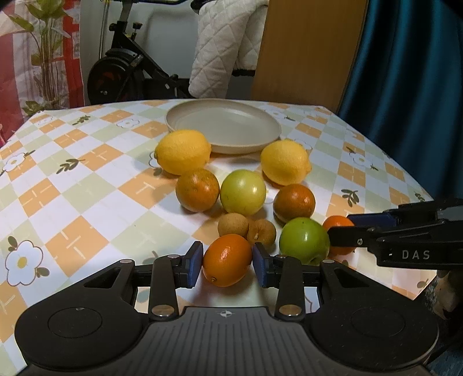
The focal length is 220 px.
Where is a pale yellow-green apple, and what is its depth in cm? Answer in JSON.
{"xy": [242, 191], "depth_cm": 20.3}
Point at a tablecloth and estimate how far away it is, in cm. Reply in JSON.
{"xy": [87, 188], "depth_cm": 22.6}
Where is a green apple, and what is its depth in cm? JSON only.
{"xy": [304, 243], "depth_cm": 16.4}
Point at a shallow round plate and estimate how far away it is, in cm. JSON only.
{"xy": [231, 146], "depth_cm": 28.1}
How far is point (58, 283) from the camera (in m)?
0.137
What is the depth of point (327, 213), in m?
0.248
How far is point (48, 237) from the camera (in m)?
0.166
